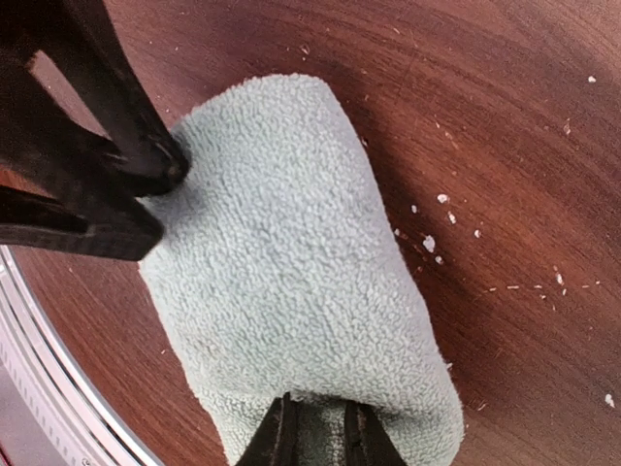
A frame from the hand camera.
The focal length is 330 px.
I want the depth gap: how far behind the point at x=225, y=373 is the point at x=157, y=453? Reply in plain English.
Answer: I'd say 63 mm.
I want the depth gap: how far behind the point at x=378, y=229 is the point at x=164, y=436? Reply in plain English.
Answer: I'd say 61 mm.
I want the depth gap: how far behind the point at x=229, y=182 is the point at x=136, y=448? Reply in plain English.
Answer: I'd say 70 mm.
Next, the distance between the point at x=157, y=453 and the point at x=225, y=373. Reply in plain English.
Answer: About 129 mm.
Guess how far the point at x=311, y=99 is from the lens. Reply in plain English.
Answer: Somewhere near 85 mm.
